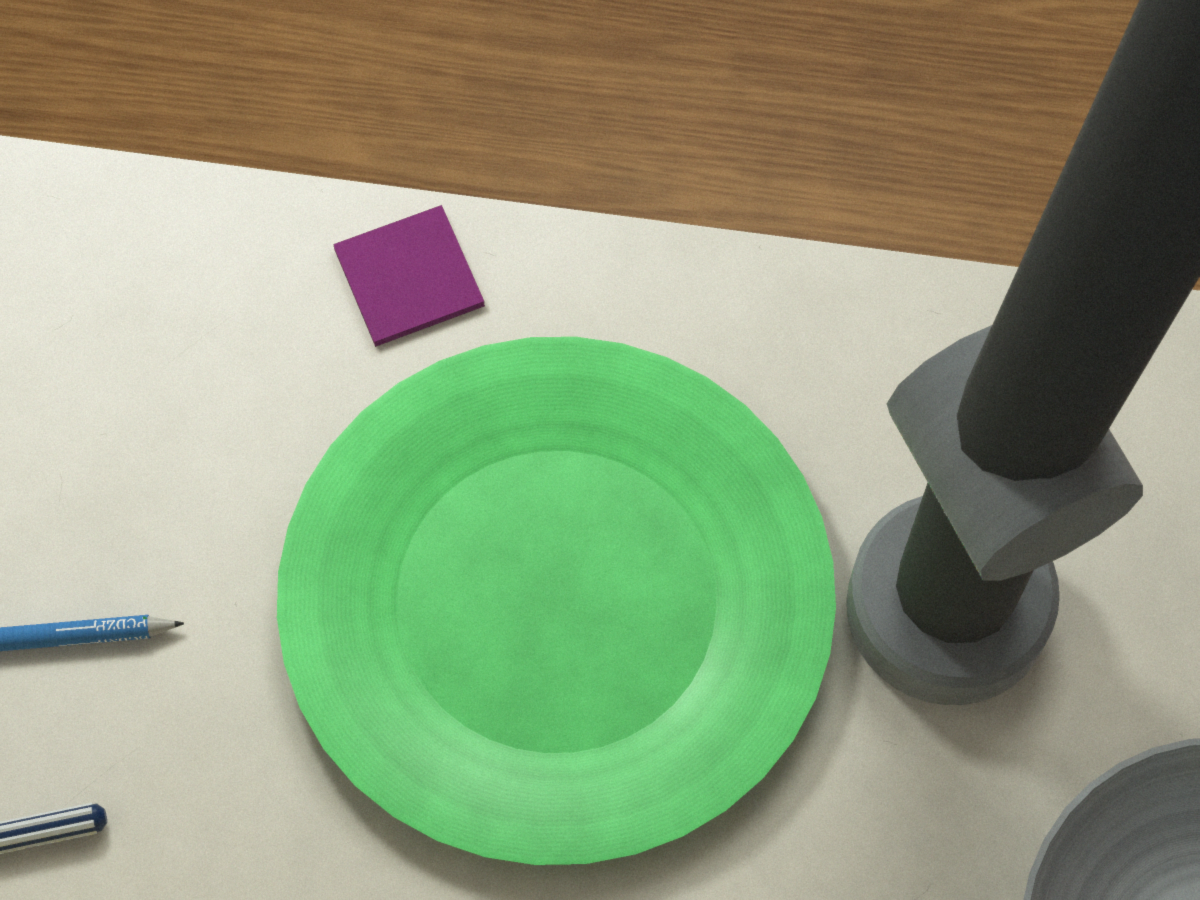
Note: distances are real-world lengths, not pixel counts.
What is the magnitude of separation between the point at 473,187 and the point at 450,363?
0.821 meters

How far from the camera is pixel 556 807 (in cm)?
114.2

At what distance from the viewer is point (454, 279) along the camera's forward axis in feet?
4.102

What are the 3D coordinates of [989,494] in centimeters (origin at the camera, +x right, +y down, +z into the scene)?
(15.1, 1.7, 97.3)

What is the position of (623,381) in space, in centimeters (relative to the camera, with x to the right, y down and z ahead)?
(1.1, -3.3, 122.1)

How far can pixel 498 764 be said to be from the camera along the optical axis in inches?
45.43

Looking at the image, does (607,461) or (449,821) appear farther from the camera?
(607,461)

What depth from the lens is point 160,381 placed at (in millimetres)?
1235

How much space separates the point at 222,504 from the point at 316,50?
934 mm

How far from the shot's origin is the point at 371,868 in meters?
1.142

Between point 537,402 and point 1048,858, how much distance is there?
326mm

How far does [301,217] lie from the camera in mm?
1270

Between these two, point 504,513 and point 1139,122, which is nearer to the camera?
point 1139,122

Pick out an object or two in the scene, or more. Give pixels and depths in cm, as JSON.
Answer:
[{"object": "plate", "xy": [556, 600], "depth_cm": 118.8}]

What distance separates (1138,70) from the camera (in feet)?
2.411

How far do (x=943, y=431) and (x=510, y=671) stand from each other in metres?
0.281

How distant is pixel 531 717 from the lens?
116.6 centimetres

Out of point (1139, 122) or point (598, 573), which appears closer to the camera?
point (1139, 122)
